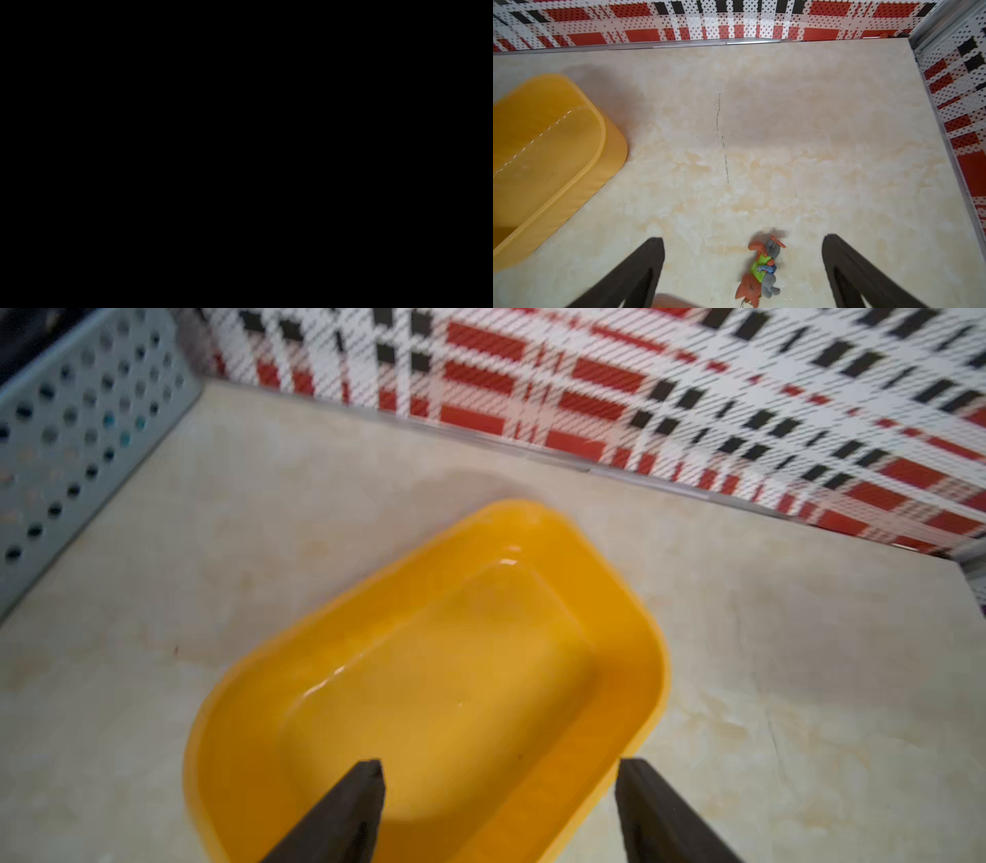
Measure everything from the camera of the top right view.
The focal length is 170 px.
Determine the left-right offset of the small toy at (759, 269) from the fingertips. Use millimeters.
Right: 24 millimeters.

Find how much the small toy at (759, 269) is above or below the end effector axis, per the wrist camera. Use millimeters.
Down: 132 millimeters.

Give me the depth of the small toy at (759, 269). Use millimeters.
217 millimeters.

